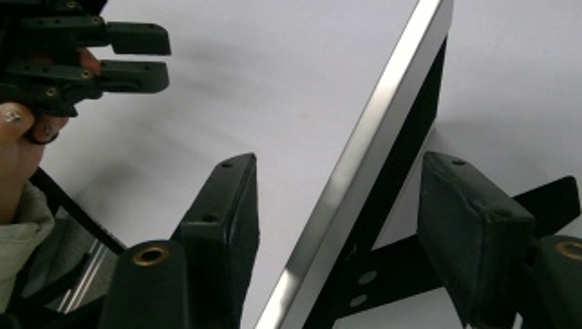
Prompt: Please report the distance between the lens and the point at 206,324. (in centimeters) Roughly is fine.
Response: 8

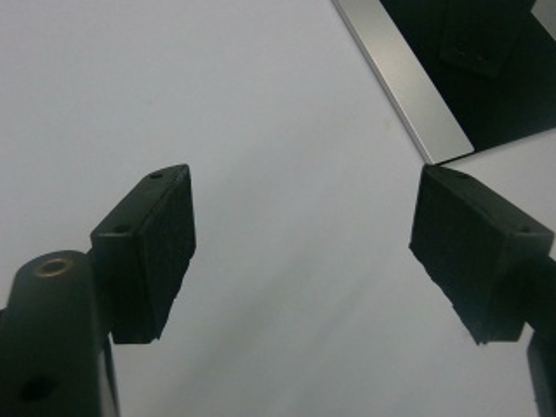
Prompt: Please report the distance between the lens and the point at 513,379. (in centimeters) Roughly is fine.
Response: 18

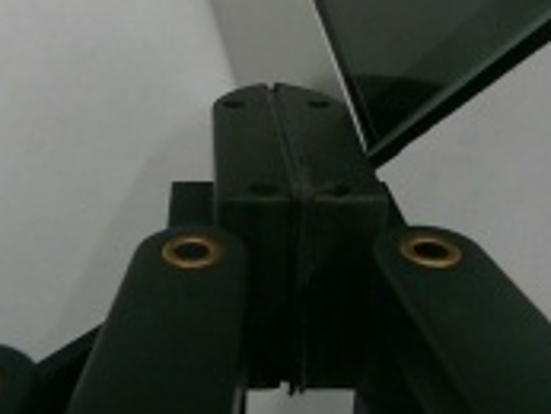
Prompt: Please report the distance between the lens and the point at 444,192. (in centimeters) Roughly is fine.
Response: 12

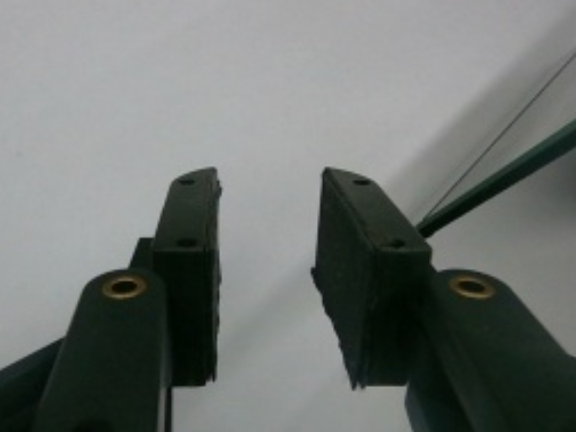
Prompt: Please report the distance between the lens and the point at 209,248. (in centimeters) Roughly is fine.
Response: 8

